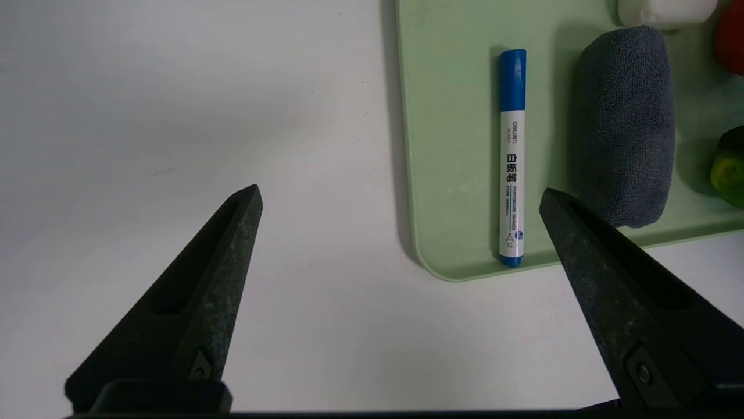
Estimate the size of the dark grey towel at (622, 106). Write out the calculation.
Actual size ≈ 12.1 cm
Edge pixels: (622, 28), (622, 225)
Apparent size = 225 - 28 = 197 px
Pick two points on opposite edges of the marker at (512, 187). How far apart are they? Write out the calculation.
Actual size ≈ 14.3 cm
Edge pixels: (512, 266), (513, 50)
Apparent size = sqrt((513 - 512)^2 + (266 - 50)^2) = 216 px
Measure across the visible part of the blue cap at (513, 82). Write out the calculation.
Actual size ≈ 3.7 cm
Edge pixels: (513, 50), (513, 110)
Apparent size = 110 - 50 = 60 px
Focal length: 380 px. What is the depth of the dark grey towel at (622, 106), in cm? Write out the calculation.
Depth = focal length * actual size / apparent size = 380 * 12.1 / 197 = 23.3 cm
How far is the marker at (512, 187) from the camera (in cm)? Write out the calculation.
Depth = focal length * actual size / apparent size = 380 * 14.3 / 216 = 25.2 cm
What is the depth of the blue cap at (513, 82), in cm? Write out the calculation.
Depth = focal length * actual size / apparent size = 380 * 3.7 / 60 = 23.4 cm
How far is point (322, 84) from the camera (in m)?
0.231
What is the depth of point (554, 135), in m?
0.268
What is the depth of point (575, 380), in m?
0.312
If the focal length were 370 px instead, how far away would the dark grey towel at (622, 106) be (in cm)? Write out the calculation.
Depth = focal length * actual size / apparent size = 370 * 12.1 / 197 = 22.7 cm
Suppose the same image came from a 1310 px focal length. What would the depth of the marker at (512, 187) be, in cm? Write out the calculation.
Depth = focal length * actual size / apparent size = 1310 * 14.3 / 216 = 86.7 cm
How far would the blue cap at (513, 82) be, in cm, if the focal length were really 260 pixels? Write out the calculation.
Depth = focal length * actual size / apparent size = 260 * 3.7 / 60 = 16.0 cm
